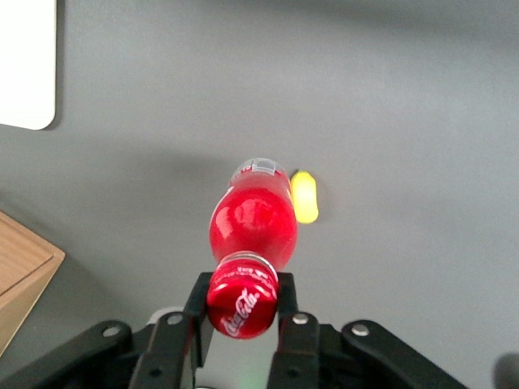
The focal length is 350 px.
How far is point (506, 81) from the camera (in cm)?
52.7
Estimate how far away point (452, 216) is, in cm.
59.1
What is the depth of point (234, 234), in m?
0.169
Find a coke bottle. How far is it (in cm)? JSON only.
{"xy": [254, 222], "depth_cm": 17.0}
